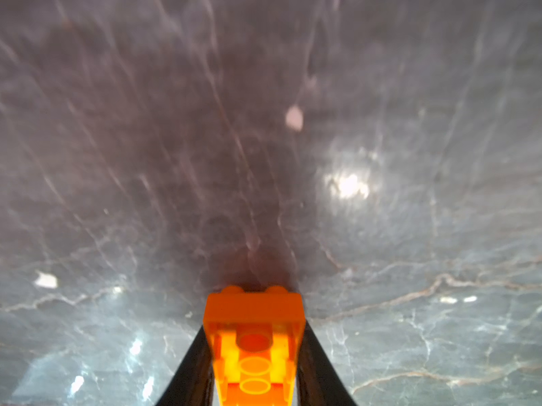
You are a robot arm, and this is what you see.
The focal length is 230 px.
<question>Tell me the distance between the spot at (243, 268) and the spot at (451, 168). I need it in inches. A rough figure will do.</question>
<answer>3 inches</answer>
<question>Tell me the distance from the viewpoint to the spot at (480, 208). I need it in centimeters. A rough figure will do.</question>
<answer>7 centimeters</answer>
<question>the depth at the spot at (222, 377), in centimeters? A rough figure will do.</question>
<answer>9 centimeters</answer>
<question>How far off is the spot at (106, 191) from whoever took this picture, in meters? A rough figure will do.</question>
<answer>0.06 meters</answer>
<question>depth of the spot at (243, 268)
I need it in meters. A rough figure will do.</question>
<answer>0.08 meters</answer>
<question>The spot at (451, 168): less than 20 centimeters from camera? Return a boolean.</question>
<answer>true</answer>
